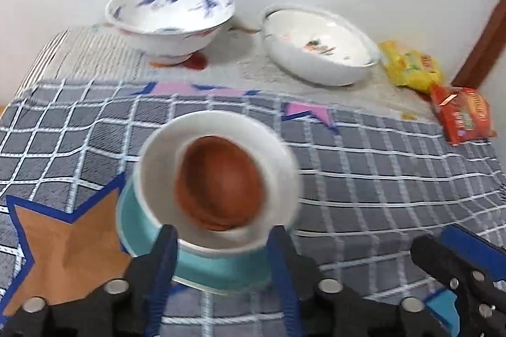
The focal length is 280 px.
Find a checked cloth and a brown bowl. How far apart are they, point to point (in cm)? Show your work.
Checked cloth: pixel (389, 173), depth ≈ 32.3 cm
Brown bowl: pixel (221, 184), depth ≈ 22.7 cm
Gap in the image plane ≈ 21.8 cm
Depth gap = 32.3 − 22.7 = 9.6 cm
Total distance = √(gap in the image plane² + depth gap²) = √(21.8² + 9.6²) = 23.8 cm
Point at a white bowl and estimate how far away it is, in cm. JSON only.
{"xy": [154, 173], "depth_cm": 20.0}
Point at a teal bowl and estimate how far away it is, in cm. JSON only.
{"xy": [200, 267], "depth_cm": 21.1}
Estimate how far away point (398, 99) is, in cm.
43.1
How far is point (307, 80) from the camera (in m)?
0.41
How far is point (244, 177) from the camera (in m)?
0.23
